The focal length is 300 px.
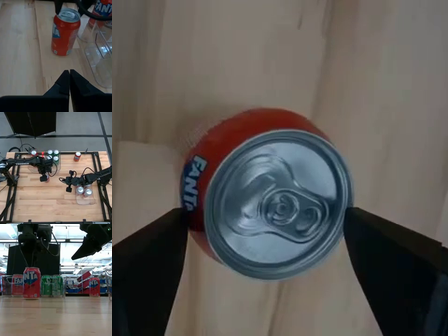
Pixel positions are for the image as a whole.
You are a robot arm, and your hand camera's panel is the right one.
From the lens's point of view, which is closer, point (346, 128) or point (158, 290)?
point (158, 290)

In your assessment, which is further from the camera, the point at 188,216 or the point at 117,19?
the point at 117,19

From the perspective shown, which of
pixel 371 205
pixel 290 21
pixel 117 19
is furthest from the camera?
pixel 371 205

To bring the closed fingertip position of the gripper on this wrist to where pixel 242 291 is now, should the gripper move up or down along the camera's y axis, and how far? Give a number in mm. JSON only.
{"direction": "down", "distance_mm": 81}

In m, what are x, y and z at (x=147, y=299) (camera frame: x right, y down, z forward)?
(-0.032, 0.032, 0.069)

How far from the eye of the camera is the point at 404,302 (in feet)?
0.257

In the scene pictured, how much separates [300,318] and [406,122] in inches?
7.35

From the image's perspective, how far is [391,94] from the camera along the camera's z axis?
0.244m

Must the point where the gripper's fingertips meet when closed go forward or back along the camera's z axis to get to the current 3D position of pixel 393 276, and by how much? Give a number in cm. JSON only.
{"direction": "back", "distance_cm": 2.7}

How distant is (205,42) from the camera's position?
194mm

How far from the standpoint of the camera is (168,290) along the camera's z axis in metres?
0.083

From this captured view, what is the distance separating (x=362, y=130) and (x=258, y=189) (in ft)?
0.535

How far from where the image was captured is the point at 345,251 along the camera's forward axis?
0.871ft

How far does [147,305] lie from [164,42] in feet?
0.555

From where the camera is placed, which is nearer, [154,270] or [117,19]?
[154,270]

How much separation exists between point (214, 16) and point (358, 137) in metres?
0.136

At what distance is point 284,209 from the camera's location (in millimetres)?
105

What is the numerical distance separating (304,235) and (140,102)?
14.5 cm

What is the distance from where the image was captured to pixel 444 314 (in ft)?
0.218

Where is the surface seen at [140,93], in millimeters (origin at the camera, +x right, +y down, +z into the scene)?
(-92, -50, 188)

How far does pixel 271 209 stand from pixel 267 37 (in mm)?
145

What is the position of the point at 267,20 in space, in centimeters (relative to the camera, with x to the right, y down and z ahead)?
(-0.9, -9.8, 20.3)

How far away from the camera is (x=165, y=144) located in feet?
0.656

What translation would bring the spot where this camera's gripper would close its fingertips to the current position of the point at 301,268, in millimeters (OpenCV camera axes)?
(14, 16, 1)

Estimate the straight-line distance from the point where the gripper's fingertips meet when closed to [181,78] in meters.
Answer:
0.130

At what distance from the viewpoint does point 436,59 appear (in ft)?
0.816

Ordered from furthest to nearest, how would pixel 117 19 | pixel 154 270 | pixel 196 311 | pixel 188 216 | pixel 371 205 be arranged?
pixel 371 205 > pixel 196 311 > pixel 117 19 > pixel 188 216 > pixel 154 270
